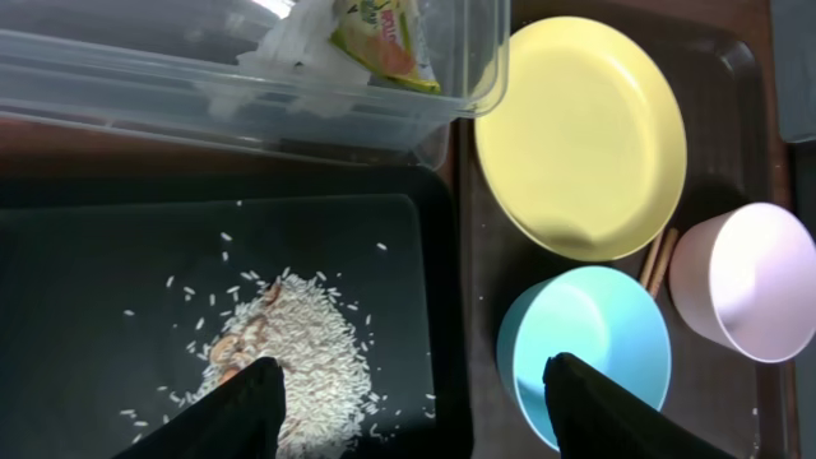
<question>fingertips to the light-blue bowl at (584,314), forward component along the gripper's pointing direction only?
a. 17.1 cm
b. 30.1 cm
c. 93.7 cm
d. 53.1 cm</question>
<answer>a</answer>
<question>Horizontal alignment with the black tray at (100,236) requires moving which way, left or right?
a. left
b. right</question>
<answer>a</answer>
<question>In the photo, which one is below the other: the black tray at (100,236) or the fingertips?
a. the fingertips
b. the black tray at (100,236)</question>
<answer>a</answer>
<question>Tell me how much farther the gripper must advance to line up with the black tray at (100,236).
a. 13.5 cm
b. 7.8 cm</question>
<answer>a</answer>
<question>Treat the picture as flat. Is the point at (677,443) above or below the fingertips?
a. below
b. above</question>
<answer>a</answer>
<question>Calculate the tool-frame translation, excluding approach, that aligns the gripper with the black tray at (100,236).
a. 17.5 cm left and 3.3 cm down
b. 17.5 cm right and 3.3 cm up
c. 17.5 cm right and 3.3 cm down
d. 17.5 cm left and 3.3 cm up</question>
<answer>a</answer>
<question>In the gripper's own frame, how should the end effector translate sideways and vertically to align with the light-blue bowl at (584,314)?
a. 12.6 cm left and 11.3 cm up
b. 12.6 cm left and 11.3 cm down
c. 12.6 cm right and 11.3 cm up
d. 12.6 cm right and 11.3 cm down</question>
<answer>d</answer>
